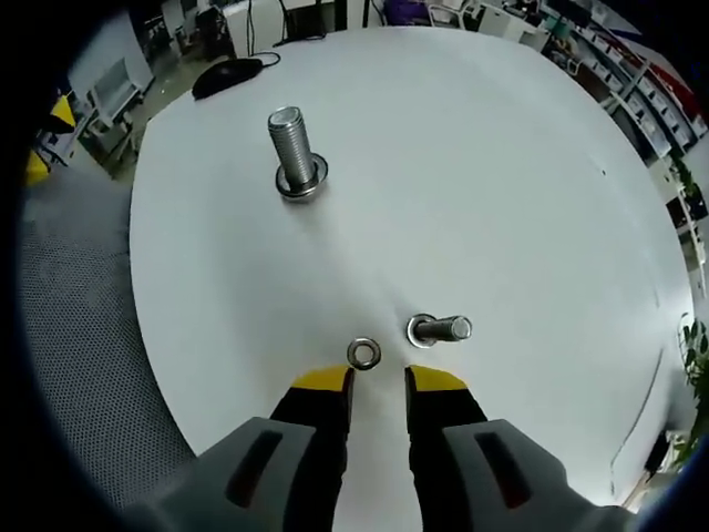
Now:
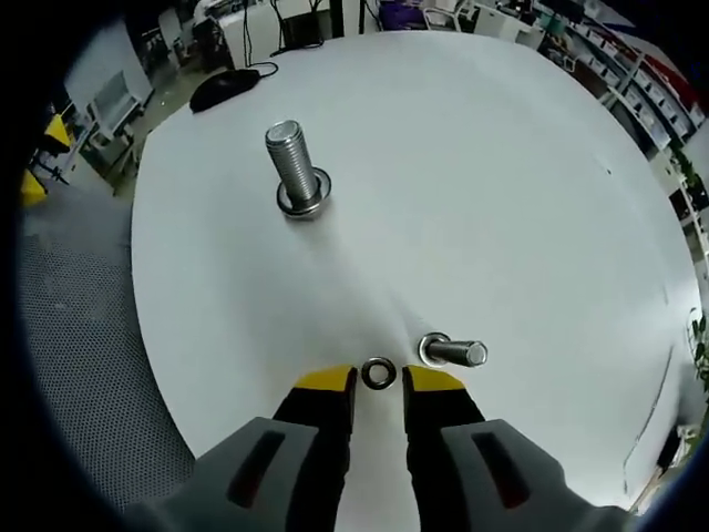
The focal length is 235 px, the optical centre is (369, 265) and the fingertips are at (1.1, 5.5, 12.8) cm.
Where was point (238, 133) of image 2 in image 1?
[239, 121]
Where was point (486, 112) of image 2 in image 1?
[484, 109]
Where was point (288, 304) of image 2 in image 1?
[283, 285]
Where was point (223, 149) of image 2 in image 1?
[224, 135]
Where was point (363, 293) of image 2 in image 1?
[355, 276]
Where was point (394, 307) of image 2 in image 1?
[387, 295]
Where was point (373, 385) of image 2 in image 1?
[359, 366]
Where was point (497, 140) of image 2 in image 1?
[493, 135]
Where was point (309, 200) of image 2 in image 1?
[306, 183]
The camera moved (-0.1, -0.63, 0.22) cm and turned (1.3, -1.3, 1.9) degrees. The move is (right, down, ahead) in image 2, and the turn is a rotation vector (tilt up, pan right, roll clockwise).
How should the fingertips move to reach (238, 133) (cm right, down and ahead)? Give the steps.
Match in image 1: (239, 121)
Lens distortion: too large to triangulate
Depth ≈ 18.5 cm
Right of the camera ≈ -13.3 cm
Down from the camera ≈ -13.5 cm
Offset = (right, down, depth) - fingertips = (-13.3, -13.5, 18.5) - (1.1, 5.5, 12.8) = (-14.4, -19.0, 5.7) cm
If I closed now, would that point be between the fingertips? no
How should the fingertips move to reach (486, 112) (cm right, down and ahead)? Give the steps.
Match in image 1: (484, 109)
Lens distortion: too large to triangulate
Depth ≈ 19.9 cm
Right of the camera ≈ 13.3 cm
Down from the camera ≈ -17.2 cm
Offset = (right, down, depth) - fingertips = (13.3, -17.2, 19.9) - (1.1, 5.5, 12.8) = (12.2, -22.7, 7.1) cm
If I closed now, would that point be between the fingertips? no
